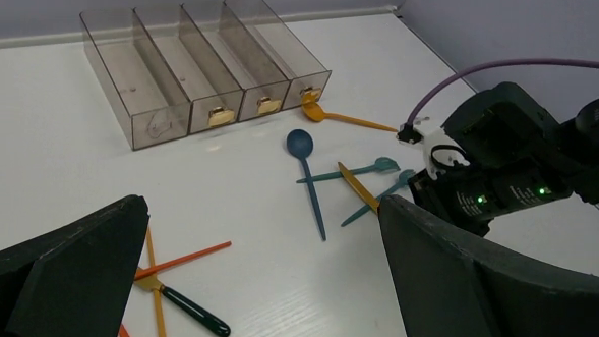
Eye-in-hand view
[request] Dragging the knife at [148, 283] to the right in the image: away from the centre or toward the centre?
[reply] toward the centre
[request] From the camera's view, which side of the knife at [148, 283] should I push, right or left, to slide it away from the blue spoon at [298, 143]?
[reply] right
